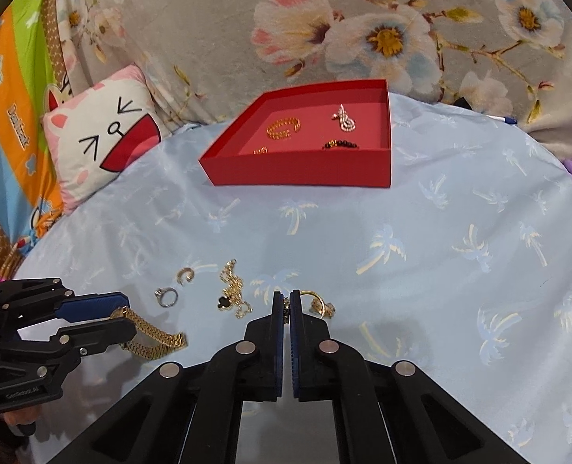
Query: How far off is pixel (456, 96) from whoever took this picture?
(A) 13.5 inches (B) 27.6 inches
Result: A
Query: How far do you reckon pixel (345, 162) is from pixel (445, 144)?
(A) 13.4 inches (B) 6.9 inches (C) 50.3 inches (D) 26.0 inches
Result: B
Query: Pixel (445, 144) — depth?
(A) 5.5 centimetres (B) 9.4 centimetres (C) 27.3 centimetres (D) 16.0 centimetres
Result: C
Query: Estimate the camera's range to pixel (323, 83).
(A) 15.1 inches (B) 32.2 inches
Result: A
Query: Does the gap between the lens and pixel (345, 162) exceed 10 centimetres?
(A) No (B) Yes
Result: B
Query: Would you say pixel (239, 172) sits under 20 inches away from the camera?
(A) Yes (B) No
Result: A
